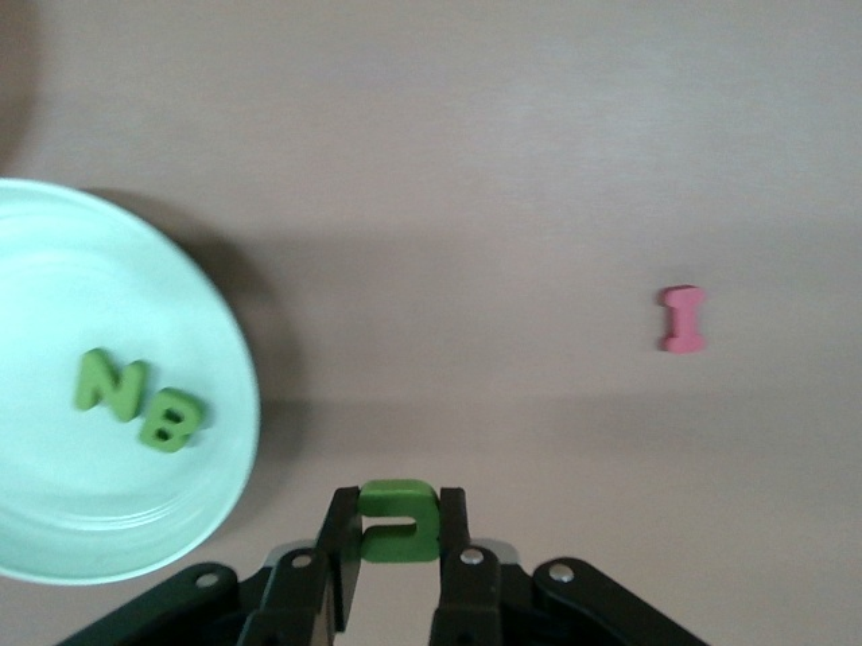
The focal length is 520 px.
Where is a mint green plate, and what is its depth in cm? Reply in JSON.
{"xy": [100, 508], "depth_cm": 27.5}
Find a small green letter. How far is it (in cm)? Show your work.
Pixel: (175, 416)
Edges: (148, 409), (193, 432)
Span in the image = √((193 - 148)² + (432 - 409)²) = 51 px
True span ≈ 2.5 cm
Depth = focal length · true span / span in the image = 520 · 2.5 / 51 = 25.5 cm
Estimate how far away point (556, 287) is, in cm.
25.5
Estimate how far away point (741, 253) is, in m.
0.251
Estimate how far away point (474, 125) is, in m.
0.237
